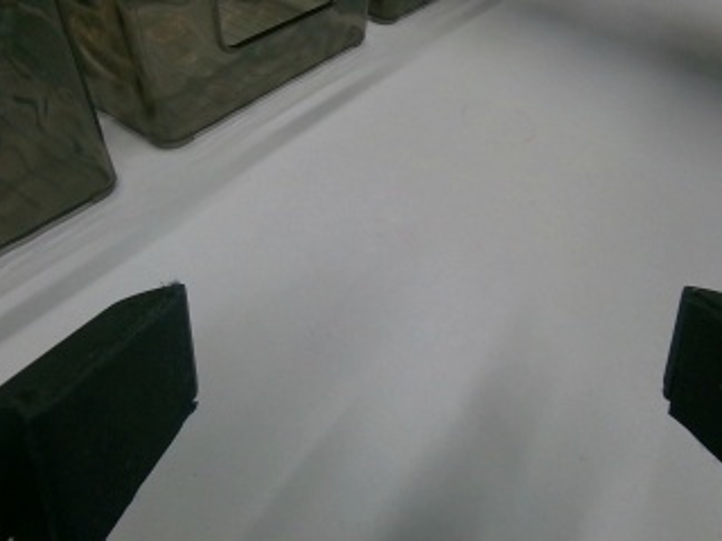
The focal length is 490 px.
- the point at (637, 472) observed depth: 13.8 cm
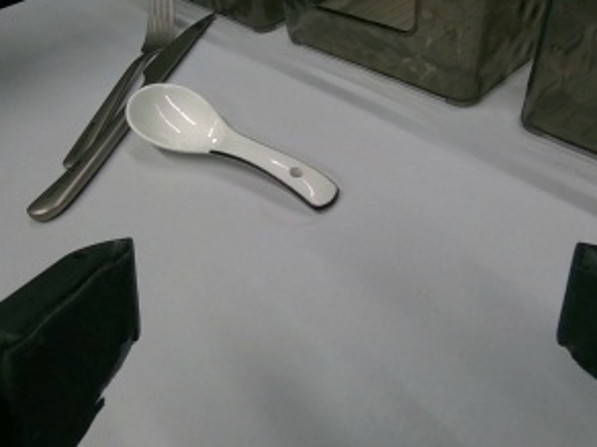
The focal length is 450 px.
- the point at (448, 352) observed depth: 14.4 cm
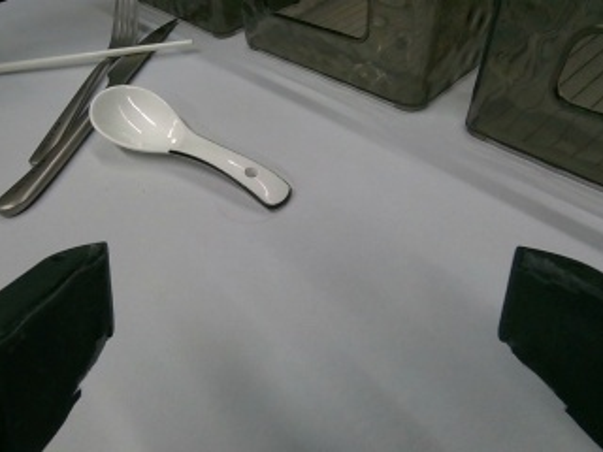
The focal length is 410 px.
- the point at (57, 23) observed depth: 37.4 cm
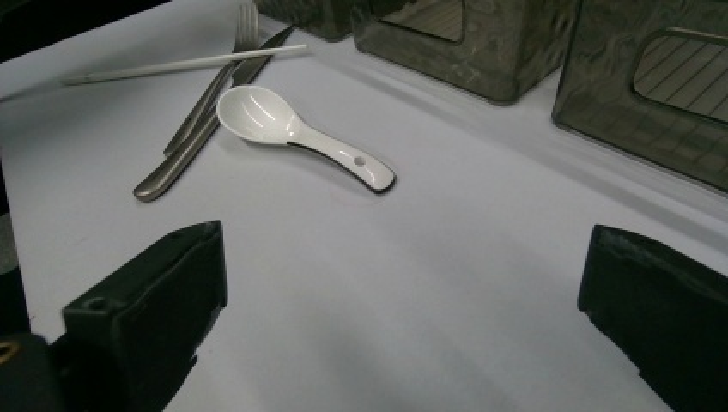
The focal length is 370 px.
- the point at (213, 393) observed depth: 14.3 cm
